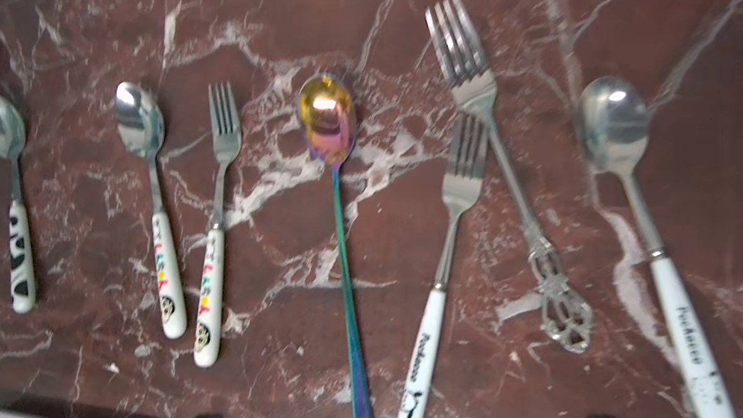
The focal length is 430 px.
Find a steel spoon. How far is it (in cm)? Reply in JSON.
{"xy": [2, 124], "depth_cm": 35.8}
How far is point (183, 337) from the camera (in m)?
0.294
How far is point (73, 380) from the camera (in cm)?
30.9
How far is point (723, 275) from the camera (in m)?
0.219
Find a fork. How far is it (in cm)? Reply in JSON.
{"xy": [451, 29], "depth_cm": 28.6}
